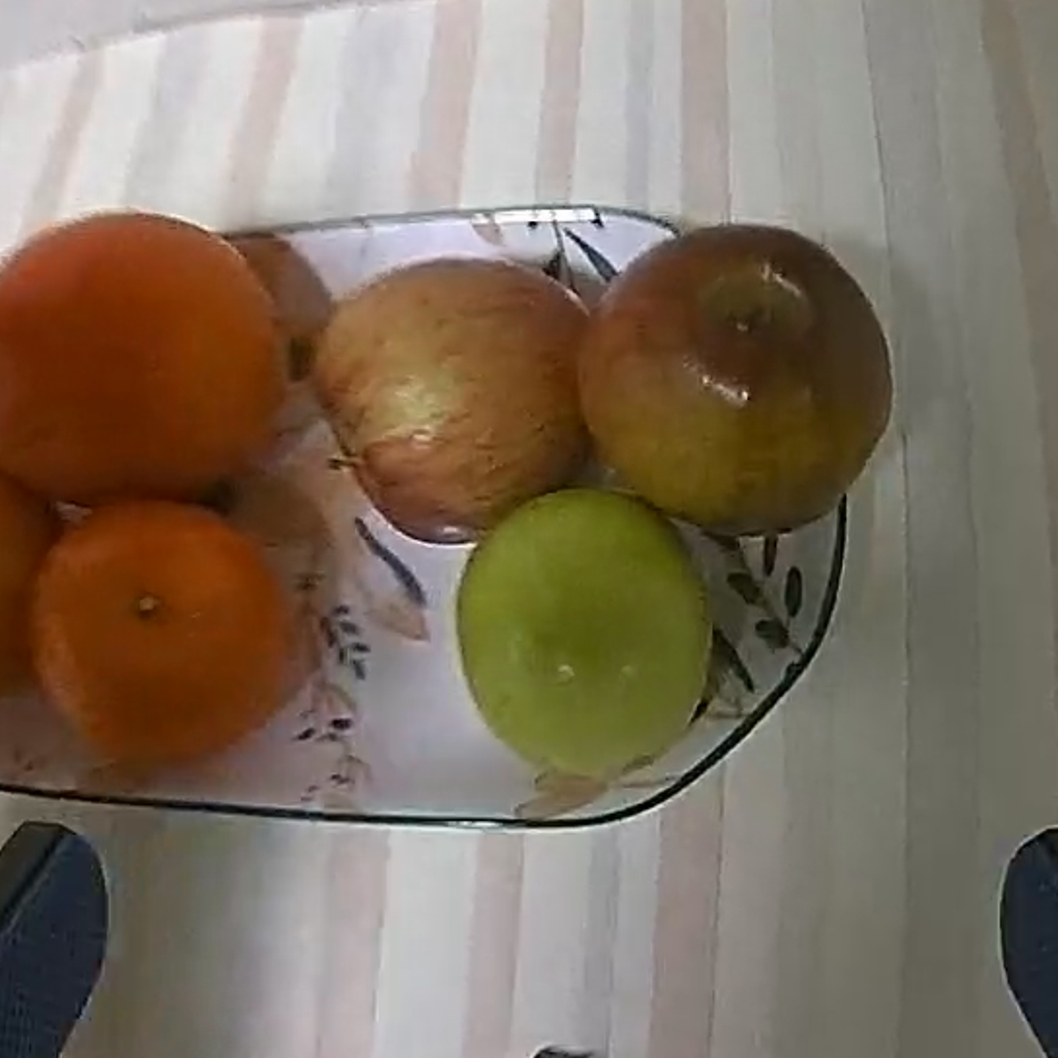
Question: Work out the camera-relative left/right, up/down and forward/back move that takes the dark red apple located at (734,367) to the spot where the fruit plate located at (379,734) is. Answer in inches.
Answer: 3.0 inches to the left / 3.2 inches down / 2.2 inches forward

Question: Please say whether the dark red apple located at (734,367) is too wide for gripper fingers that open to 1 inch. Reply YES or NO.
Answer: YES

